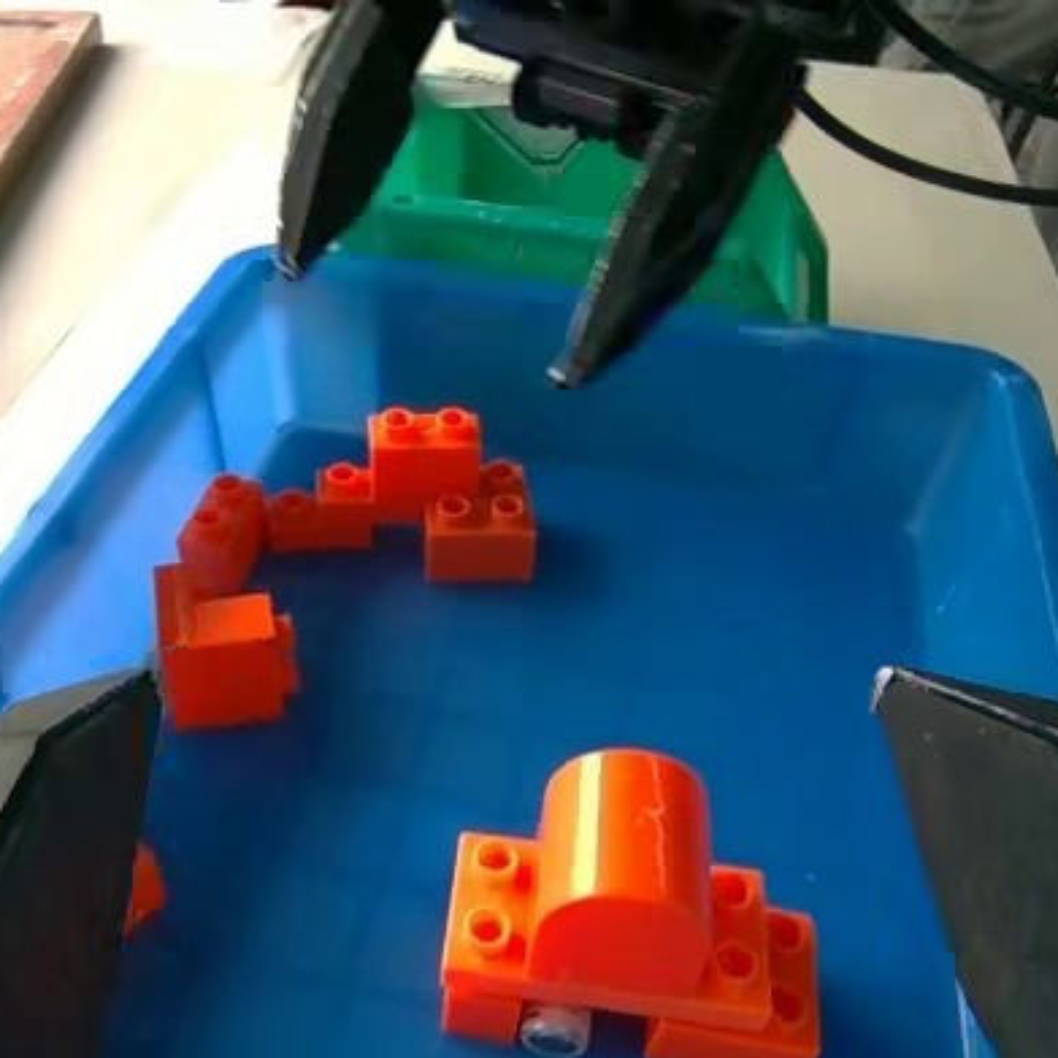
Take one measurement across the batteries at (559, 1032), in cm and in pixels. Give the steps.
Real size ~ 1.3 cm
Edge pixels: (521, 1028), (588, 1036)
Size in the image = sqrt((588 - 521)**2 + (1036 - 1028)**2) = 67 px
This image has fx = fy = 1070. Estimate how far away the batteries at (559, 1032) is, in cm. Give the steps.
Distance = focal length * real size / size in the image = 1070 * 1.3 / 67 = 20.8 cm
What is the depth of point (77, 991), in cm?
7.7
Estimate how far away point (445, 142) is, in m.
0.394
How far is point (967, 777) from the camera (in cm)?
8.4
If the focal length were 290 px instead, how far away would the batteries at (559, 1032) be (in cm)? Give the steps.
Distance = focal length * real size / size in the image = 290 * 1.3 / 67 = 5.6 cm
